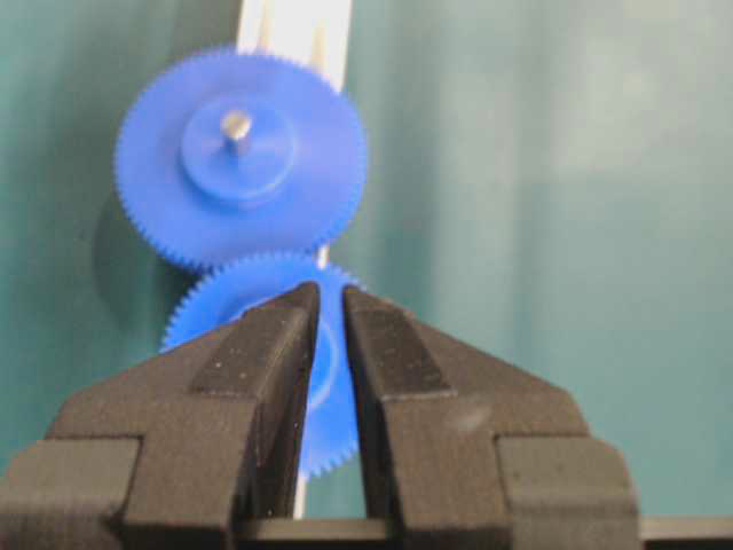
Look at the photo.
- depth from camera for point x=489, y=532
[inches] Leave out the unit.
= 3.1
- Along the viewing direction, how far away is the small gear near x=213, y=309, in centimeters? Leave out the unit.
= 30.6
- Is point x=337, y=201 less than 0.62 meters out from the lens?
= yes
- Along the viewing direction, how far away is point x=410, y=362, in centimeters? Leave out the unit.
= 10.9
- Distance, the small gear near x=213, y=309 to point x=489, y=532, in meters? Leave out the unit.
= 0.239
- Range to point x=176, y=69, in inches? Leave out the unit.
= 13.9
